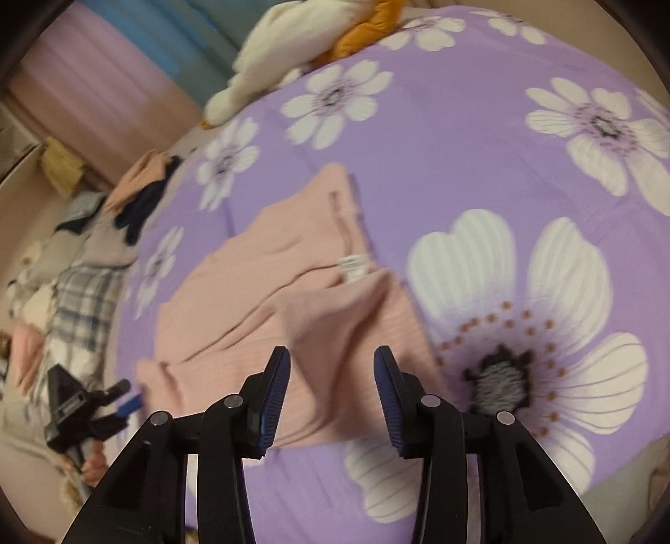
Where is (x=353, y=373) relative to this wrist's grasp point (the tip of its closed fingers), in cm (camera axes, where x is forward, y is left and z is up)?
(4.2, -1.2, -2.3)

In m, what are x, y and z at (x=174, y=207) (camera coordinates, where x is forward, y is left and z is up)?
(0.631, 0.471, 0.235)

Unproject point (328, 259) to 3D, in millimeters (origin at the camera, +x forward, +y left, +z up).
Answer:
(231, 5, 25)

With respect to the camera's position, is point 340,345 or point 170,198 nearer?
point 340,345

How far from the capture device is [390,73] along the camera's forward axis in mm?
334

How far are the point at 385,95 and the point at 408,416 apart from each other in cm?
43.0

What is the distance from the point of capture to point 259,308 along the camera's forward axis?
0.824 feet

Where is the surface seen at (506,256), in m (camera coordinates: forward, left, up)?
(0.155, -0.123, 0.022)

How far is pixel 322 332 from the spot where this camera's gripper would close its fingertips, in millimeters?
34

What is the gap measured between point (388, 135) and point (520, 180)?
0.593ft

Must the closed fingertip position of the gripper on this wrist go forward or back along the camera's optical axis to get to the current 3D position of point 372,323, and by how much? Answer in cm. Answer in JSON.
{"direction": "forward", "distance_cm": 5.0}

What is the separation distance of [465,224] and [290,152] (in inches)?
13.16

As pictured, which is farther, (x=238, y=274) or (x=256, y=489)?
(x=238, y=274)

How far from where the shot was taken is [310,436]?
16.3cm

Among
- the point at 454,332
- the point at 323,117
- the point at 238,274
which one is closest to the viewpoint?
the point at 454,332

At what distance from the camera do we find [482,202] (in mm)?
183

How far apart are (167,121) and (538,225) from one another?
64.18 inches

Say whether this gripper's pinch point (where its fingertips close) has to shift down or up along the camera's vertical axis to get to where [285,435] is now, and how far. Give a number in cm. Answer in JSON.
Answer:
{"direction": "down", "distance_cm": 7.1}

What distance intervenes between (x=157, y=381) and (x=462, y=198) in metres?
0.416

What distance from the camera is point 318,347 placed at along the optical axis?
0.160 metres

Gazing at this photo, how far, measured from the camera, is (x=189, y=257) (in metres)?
0.448

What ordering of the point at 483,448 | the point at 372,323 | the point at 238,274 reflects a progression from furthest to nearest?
1. the point at 238,274
2. the point at 372,323
3. the point at 483,448

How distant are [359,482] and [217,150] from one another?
694 mm

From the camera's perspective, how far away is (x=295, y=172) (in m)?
0.366

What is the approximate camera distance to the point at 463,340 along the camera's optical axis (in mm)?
150

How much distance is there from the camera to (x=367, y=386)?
165 millimetres

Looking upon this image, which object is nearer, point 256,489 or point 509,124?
point 256,489
